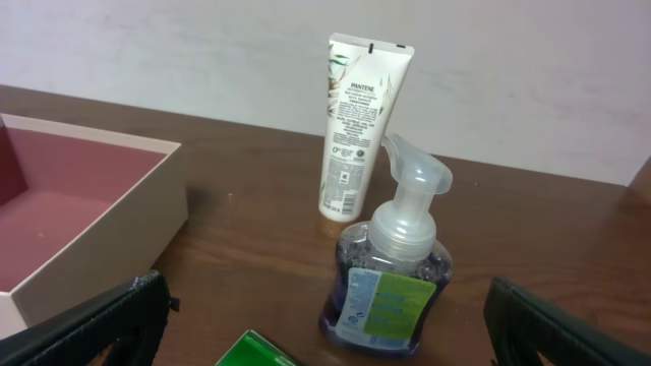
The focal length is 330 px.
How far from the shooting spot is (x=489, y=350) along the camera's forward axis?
0.278 metres

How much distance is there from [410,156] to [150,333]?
0.158 metres

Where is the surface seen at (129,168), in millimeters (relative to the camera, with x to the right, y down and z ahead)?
(-202, -14, 344)

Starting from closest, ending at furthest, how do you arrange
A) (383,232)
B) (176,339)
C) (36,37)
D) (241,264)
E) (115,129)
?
(383,232) → (176,339) → (241,264) → (115,129) → (36,37)

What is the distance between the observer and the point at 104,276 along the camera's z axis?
0.774ft

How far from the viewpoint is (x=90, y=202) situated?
369 mm

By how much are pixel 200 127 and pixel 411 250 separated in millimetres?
483

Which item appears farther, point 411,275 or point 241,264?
point 241,264

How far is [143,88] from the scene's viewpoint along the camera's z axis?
603mm

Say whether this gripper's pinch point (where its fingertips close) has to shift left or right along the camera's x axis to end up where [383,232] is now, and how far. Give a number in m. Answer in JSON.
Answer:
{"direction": "right", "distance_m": 0.038}

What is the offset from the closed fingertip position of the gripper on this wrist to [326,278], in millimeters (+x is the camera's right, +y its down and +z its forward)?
(4, 60, 230)

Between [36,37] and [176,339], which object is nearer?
[176,339]

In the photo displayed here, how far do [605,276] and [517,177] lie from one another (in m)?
0.227

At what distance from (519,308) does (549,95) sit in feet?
1.939

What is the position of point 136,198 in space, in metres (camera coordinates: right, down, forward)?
(-0.146, 0.014, 0.259)

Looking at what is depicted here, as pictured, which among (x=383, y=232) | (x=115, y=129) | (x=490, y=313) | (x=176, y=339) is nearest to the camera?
(x=490, y=313)

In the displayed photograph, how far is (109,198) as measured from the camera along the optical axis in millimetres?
371

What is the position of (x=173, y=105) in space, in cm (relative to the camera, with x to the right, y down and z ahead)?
(-27.8, -14.3, 61.4)

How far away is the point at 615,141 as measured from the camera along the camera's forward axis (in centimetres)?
56.6

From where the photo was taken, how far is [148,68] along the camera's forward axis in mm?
581

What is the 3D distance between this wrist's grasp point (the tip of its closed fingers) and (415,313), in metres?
0.153

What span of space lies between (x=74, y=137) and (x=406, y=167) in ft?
1.099

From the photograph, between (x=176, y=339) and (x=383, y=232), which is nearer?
(x=383, y=232)

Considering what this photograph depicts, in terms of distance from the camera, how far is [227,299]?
0.288m

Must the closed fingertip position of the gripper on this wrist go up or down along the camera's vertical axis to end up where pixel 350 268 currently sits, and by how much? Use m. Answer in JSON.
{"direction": "down", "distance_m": 0.022}

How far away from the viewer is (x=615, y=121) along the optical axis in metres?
0.549

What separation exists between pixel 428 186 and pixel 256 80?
18.24 inches
